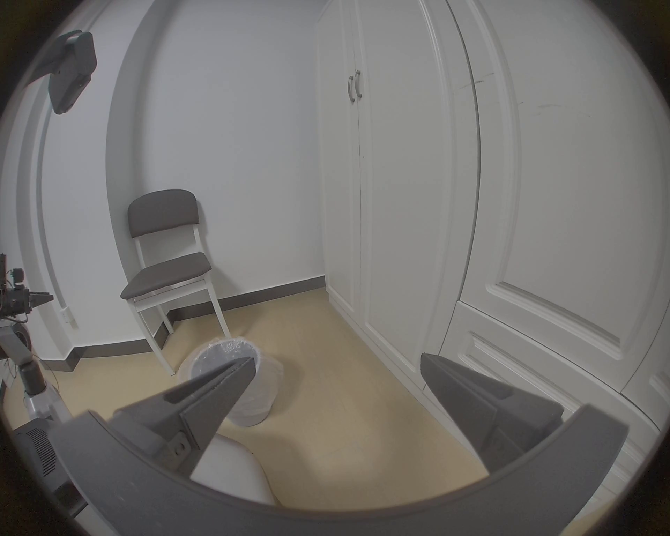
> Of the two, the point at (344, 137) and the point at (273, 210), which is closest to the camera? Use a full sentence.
Of the two, the point at (344, 137) and the point at (273, 210), the one nearest the camera is the point at (344, 137).
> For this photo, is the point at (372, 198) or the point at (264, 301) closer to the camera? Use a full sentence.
Between the point at (372, 198) and the point at (264, 301), the one that comes first in depth is the point at (372, 198).
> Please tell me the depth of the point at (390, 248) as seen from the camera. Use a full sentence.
Measured from the camera, the point at (390, 248) is 52.4 cm away.
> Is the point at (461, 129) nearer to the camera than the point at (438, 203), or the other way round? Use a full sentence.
Weighing the point at (438, 203) against the point at (461, 129) for camera distance, the nearer is the point at (461, 129).
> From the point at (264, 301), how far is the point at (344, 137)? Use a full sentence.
The direct distance between the point at (264, 301) and the point at (344, 137) works out to 108.5 cm.
